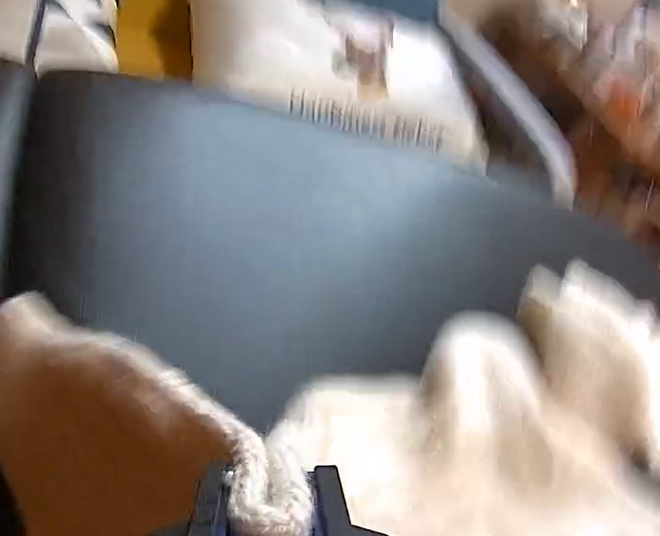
| far object the spot at pixel x=658, y=20 vs the spot at pixel x=408, y=117 | the spot at pixel x=658, y=20 |
| camera proximity the spot at pixel x=314, y=254 vs the spot at pixel x=621, y=28 | the spot at pixel x=314, y=254 |
| the spot at pixel x=76, y=129 distance from viewpoint | 35.7 cm |
